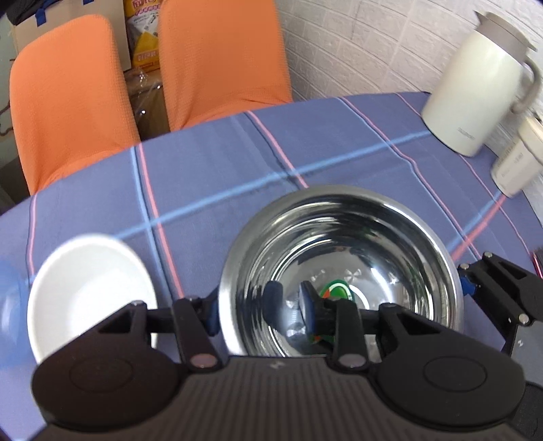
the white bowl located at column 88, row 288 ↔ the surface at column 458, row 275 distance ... 0.27 m
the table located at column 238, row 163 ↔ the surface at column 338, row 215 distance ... 0.14 m
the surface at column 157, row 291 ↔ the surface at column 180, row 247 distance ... 0.04 m
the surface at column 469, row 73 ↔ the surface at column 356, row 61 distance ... 0.42 m
